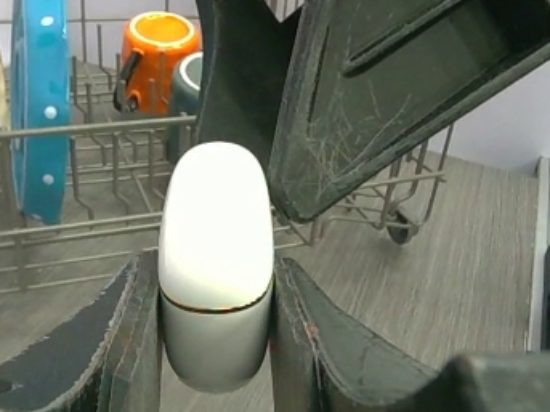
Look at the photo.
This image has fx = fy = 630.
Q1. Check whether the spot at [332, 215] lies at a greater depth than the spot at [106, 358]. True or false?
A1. true

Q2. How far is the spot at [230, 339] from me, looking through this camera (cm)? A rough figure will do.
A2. 11 centimeters

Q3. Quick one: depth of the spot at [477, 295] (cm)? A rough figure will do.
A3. 54 centimeters

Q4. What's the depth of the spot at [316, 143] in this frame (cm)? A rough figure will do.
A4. 14 centimeters

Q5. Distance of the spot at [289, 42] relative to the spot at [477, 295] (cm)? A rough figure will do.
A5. 37 centimeters

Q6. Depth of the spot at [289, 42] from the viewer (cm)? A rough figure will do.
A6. 24 centimeters

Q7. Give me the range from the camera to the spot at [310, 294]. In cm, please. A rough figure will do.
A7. 12 centimeters

